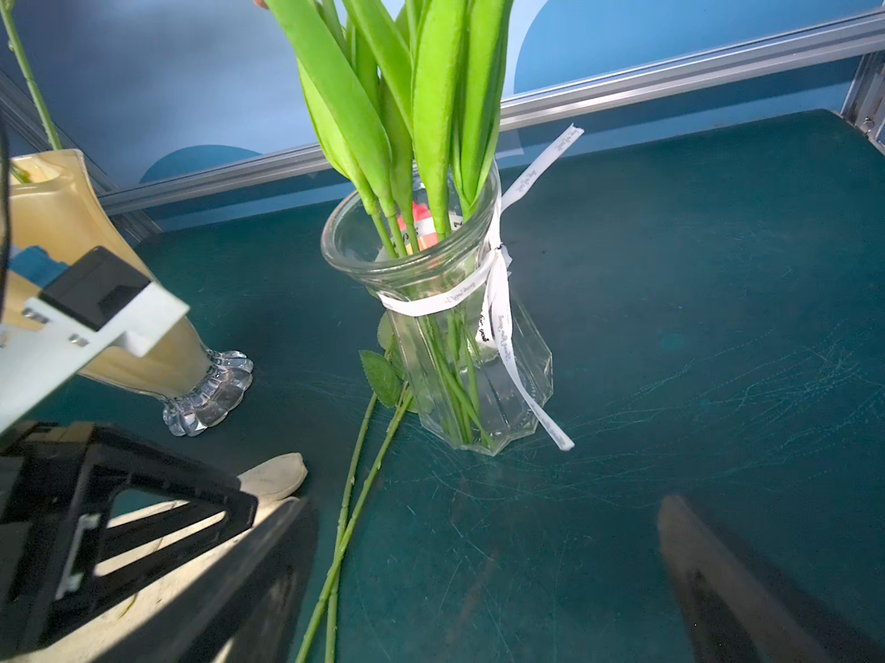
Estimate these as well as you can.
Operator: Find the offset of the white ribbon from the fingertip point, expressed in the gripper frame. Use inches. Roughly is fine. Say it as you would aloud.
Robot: Right zero inches, up one inch and forward five inches
